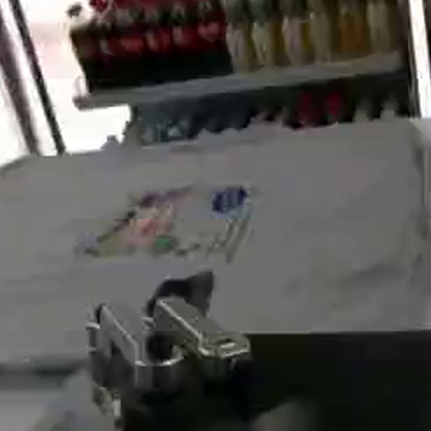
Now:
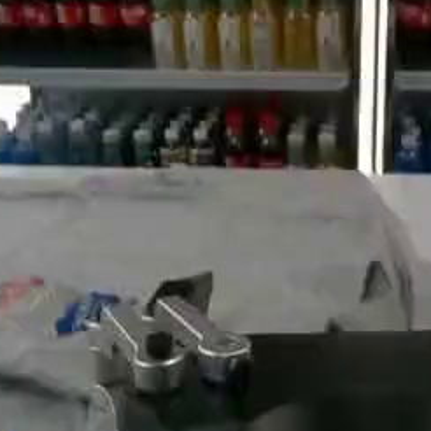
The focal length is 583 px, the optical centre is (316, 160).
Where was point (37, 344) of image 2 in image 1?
[181, 233]
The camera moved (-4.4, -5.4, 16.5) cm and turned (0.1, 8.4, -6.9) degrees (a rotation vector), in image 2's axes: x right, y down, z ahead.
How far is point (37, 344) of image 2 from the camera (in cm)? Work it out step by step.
Same point in image 1: (181, 233)
Lens distortion: small
Corrected for the turn = (181, 233) rotated by (-0.1, -8.4, 6.9) degrees = (79, 215)
Shift in y = 215 - 344 = -129 px
Pixels from centre = 215 - 160 = 55 px
Depth = (focal length · move down - pixels from centre · move ahead) / shift = (583 · (-5.4) - 55 · 16.5) / (-129) = (-3148.2 - 907.5) / (-129) = -4055.7 / (-129) = 31.4 cm
